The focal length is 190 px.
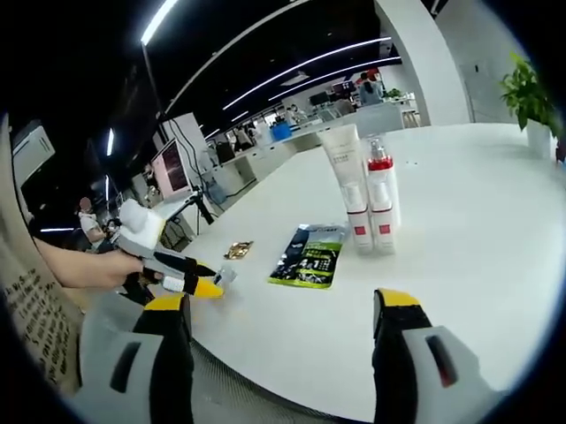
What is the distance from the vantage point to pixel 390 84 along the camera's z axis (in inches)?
153.77

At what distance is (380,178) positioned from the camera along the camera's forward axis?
0.21 metres

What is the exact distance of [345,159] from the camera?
0.26 meters

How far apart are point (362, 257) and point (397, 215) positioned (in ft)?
0.29

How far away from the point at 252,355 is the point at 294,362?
0.06 meters

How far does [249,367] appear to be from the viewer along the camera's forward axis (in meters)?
0.17

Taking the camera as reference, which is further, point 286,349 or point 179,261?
point 179,261

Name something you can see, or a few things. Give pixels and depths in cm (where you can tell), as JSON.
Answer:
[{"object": "potted plant", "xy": [529, 93]}, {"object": "gold packet", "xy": [237, 250], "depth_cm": 44.2}, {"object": "round white table", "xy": [478, 247]}, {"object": "green-and-black pouch", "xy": [309, 257], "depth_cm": 31.3}, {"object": "tube", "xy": [339, 168], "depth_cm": 27.0}, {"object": "bottles", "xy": [373, 208], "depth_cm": 21.6}]

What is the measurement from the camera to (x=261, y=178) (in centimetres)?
322.7

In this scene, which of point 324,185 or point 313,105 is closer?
point 324,185

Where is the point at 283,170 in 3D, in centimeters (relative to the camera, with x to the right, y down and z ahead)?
(1.0, -21.7, 96.5)

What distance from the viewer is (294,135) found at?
267.1 cm

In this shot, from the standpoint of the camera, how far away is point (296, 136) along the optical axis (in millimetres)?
2554

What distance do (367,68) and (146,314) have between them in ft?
21.56

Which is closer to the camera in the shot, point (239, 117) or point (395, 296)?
point (395, 296)

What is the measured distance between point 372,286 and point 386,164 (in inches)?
6.55

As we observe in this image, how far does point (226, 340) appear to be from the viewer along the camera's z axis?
22.0 cm

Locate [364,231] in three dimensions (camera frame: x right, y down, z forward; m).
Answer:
(0.116, 0.029, 0.241)
